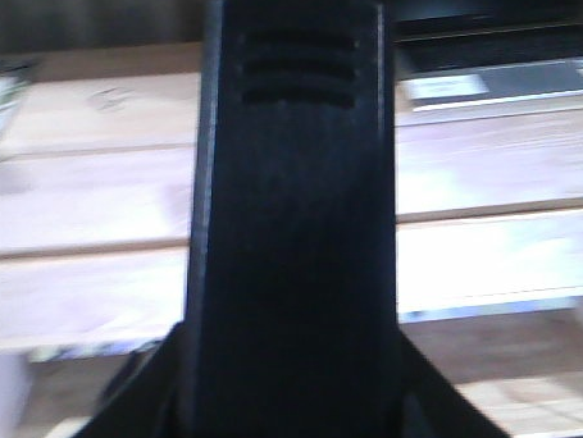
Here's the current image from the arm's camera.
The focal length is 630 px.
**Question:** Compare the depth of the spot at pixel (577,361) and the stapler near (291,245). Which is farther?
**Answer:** The spot at pixel (577,361)

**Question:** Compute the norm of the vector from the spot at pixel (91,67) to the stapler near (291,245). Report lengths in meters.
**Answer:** 0.865 m

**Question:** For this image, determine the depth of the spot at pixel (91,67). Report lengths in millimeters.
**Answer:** 882 mm

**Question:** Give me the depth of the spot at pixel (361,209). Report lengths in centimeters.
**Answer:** 9.5 cm

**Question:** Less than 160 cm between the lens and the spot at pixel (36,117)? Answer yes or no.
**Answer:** Yes

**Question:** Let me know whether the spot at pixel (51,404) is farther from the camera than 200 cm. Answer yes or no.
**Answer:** No

